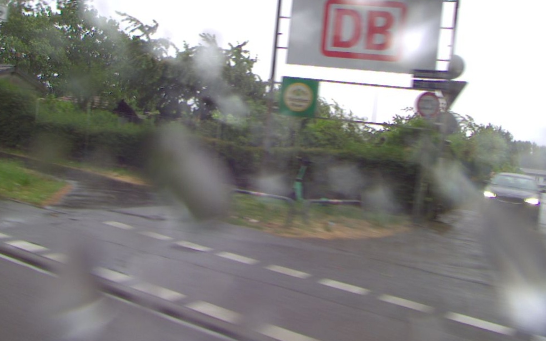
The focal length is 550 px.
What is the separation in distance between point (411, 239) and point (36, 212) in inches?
240

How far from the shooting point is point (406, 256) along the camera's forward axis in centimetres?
771

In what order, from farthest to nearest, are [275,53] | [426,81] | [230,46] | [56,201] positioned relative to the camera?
[230,46]
[275,53]
[426,81]
[56,201]

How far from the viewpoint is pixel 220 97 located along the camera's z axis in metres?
28.2

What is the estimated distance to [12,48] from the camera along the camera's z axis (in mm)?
56349

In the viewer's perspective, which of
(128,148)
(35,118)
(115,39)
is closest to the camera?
(128,148)

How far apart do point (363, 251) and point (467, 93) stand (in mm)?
6158

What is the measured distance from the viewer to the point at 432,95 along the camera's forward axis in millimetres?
12460

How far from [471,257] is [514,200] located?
11261 millimetres

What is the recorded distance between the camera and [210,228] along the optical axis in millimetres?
7936

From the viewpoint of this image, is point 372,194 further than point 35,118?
No

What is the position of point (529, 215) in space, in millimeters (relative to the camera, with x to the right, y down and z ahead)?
(9098, 1543, 20212)

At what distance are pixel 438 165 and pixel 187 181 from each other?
6.40 metres

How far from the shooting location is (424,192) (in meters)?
12.9

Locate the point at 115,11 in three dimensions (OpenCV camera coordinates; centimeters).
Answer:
(-905, -878, 3074)

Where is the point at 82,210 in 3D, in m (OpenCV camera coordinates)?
(-2.86, 0.58, 8.09)

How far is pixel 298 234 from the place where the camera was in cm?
839

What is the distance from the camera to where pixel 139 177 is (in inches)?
564

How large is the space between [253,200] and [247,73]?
17.0 m

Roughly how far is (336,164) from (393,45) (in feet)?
10.8

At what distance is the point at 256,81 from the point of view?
31.9 m

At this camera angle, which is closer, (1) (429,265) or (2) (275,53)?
(1) (429,265)
